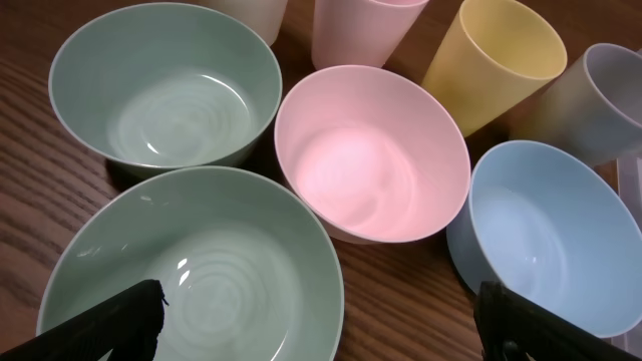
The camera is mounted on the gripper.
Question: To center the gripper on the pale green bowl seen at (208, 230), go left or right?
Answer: Left.

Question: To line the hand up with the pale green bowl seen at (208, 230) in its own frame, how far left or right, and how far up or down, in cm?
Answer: Left 6.6cm; down 3.7cm.

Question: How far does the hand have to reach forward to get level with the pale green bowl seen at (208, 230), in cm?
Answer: 8.8cm.

